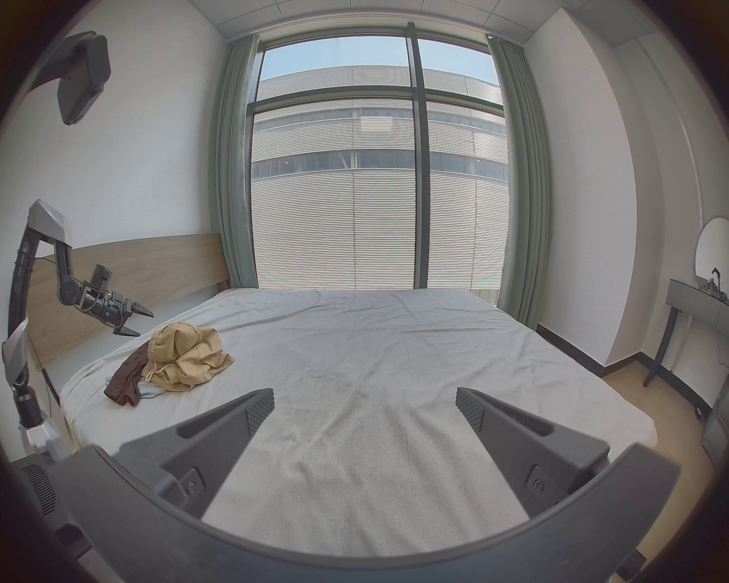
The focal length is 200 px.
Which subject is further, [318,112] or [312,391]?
[318,112]

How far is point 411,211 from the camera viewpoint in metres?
1.48

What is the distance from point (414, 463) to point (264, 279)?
1.68m

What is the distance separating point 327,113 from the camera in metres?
1.28

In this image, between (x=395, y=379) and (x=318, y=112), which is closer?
(x=395, y=379)

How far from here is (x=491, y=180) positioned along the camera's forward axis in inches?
50.90

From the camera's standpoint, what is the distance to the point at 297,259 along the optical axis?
5.119 ft

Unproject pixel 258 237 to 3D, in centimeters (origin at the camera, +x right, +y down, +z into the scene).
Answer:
(-89.5, -46.5, 151.9)

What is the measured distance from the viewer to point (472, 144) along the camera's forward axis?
4.076 ft

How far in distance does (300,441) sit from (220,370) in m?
0.39

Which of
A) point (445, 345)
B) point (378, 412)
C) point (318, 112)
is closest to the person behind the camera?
point (378, 412)

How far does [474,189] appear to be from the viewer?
1.32m

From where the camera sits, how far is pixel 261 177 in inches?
55.47

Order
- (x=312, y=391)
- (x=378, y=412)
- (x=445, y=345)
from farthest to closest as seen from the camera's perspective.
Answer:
(x=445, y=345) → (x=312, y=391) → (x=378, y=412)

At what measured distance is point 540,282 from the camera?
1.28m

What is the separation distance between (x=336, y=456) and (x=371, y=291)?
3.760 ft

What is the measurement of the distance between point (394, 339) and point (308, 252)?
3.643ft

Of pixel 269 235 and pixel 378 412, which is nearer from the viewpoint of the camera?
pixel 378 412

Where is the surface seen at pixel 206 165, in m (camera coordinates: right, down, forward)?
(-1.309, -1.049, 1.173)

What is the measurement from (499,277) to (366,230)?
1.19 m

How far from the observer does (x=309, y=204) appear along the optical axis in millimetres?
1464

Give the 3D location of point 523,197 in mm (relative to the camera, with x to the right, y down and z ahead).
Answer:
(1237, -737, 1167)

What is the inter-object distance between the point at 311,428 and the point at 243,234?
1.51m
